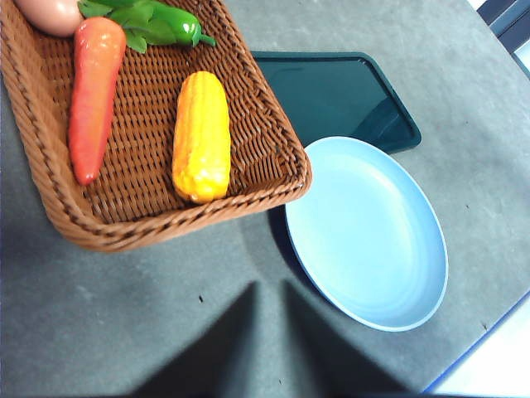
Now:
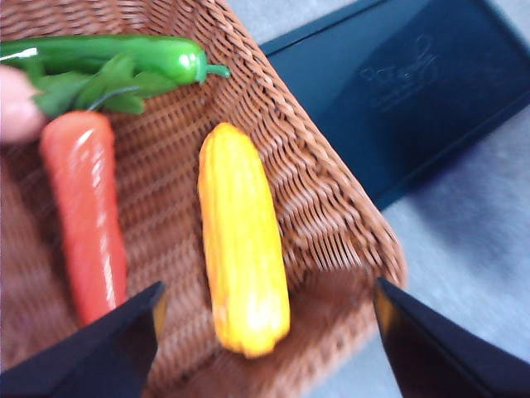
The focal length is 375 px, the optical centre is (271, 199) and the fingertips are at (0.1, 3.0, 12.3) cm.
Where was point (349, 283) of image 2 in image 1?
[271, 184]
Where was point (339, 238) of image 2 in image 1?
[270, 159]
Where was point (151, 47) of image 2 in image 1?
[167, 9]
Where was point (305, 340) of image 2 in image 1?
[236, 194]
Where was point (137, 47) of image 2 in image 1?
[158, 5]
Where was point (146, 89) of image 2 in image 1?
[154, 35]
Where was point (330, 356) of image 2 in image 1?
[252, 202]
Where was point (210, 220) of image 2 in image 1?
[185, 113]
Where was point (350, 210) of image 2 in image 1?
[281, 137]
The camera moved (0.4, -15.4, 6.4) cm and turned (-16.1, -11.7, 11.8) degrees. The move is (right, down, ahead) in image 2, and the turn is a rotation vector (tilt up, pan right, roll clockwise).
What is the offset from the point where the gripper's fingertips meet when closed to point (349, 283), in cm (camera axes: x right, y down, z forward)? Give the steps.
Match in image 1: (271, 184)
Lens distortion: small
Without the rotation = (271, 184) rotated by (16.1, 11.7, -11.8) degrees = (336, 65)
Parallax in y = 65 - 283 = -218 px
Pixels from centre = 65 - 199 = -134 px
Depth = (focal length * move down - pixels from centre * move ahead) / parallax = (375 * (-15.4) - (-134) * 6.4) / (-218) = (-5775 - (-857.6)) / (-218) = -4917.4 / (-218) = 22.6 cm
Right of the camera = (x - centre x) * depth / focal length = (349 - 271) * 22.6 / 375 = 4.7 cm
Down from the camera = (y - centre y) * depth / focal length = (283 - 199) * 22.6 / 375 = 5.1 cm
From the fingertips = (right, down, depth) - fingertips = (4.7, 5.1, 22.6) - (0.1, 3.0, 12.3) = (4.6, 2.1, 10.3) cm
Between the fingers? no
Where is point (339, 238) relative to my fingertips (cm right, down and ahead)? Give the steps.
Match in image 1: (270, 159)
Lens distortion: small
Without the rotation = (270, 159) rotated by (16.1, 11.7, -11.8) degrees = (330, 37)
Parallax in y = 37 - 238 = -201 px
Pixels from centre = 37 - 199 = -162 px
Depth = (focal length * move down - pixels from centre * move ahead) / parallax = (375 * (-15.4) - (-162) * 6.4) / (-201) = (-5775 - (-1036.8)) / (-201) = -4738.2 / (-201) = 23.6 cm
Right of the camera = (x - centre x) * depth / focal length = (339 - 271) * 23.6 / 375 = 4.3 cm
Down from the camera = (y - centre y) * depth / focal length = (238 - 199) * 23.6 / 375 = 2.5 cm
From the fingertips = (right, down, depth) - fingertips = (4.3, 2.5, 23.6) - (0.1, 3.0, 12.3) = (4.2, -0.5, 11.3) cm
Between the fingers? no
